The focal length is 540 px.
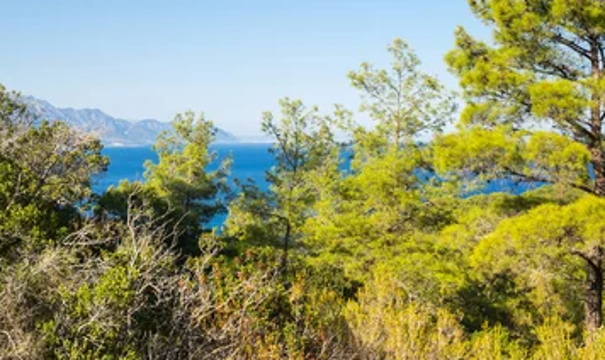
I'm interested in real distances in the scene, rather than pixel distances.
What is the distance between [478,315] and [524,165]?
5141mm

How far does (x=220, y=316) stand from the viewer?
21.1 ft

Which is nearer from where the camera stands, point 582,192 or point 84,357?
point 84,357

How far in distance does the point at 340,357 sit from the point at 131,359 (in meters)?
2.51

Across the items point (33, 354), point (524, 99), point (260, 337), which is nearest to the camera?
point (33, 354)

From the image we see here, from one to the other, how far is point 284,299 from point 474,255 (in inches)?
220

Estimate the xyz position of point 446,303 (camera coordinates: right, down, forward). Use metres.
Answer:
(3.75, 3.28, 14.96)

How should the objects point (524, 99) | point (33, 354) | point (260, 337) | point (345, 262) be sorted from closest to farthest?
point (33, 354)
point (260, 337)
point (524, 99)
point (345, 262)

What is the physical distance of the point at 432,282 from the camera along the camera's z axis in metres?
14.1

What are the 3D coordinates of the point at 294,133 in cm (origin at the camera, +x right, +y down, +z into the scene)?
(-39, -195, 2260)

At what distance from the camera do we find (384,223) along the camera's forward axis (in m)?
15.4

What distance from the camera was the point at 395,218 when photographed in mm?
15420

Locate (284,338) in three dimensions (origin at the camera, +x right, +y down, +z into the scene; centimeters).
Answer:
(-24, 196, 668)

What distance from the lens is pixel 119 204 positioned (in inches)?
788

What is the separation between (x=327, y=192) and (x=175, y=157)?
17.8m

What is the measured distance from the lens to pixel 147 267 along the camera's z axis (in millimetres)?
6011

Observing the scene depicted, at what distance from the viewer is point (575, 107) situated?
11885mm

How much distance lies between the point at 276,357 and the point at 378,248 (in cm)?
1009

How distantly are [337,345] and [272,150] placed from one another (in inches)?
650

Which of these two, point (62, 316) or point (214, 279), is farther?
point (214, 279)

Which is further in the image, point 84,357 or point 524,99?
point 524,99

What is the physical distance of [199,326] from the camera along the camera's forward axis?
20.1 feet

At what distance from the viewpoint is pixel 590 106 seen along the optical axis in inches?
471
